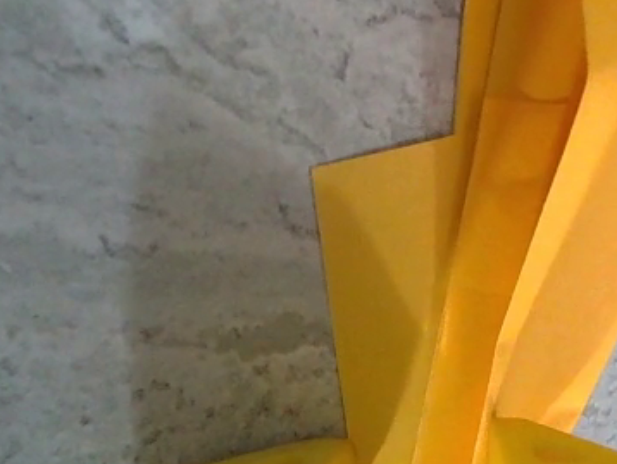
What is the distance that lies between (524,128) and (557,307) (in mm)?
29

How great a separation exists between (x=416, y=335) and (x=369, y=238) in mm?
16

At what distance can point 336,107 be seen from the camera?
75mm

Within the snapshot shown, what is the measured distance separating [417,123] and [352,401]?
37 millimetres

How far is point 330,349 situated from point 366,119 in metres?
0.03

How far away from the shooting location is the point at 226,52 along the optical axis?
0.07 meters

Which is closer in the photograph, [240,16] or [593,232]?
[240,16]

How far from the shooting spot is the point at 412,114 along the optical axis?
3.11 inches

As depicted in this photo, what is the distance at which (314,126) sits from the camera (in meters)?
0.07

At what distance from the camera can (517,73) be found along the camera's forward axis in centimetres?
8.0

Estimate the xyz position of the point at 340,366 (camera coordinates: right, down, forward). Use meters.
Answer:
(0.004, 0.017, 0.086)

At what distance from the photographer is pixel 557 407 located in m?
0.10

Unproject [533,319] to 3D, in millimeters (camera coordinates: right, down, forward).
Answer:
(32, 13, 94)

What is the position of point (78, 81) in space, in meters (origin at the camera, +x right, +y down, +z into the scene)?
(-0.021, -0.014, 0.065)

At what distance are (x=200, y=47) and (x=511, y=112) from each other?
0.04 m

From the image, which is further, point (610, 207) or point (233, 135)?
point (610, 207)

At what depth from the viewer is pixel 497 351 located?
0.307ft

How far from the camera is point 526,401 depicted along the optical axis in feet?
0.33

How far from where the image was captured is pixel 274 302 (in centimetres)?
8.0
